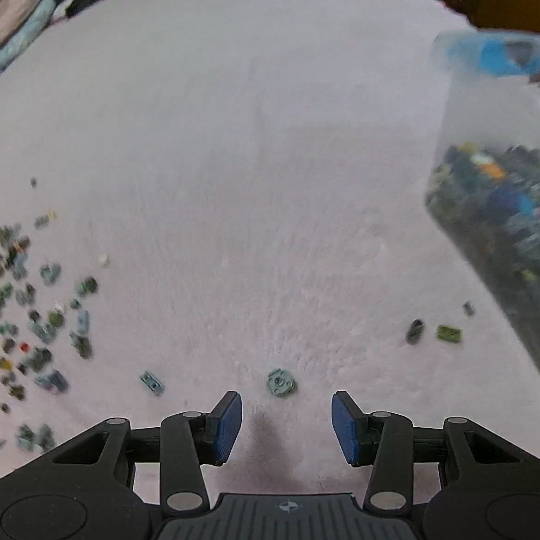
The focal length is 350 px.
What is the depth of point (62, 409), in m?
0.216
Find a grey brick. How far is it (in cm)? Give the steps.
Location: (281, 382)
Endpoints: (268, 389), (293, 376)
Span in pixels = √((293 - 268)² + (389 - 376)²) = 28 px
True span ≈ 1.8 cm
Distance from the camera = focal length × true span / span in pixels = 350 × 1.8 / 28 = 22.5 cm
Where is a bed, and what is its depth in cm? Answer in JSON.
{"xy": [234, 184], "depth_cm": 28.3}
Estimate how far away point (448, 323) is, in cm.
23.1
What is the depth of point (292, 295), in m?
0.243
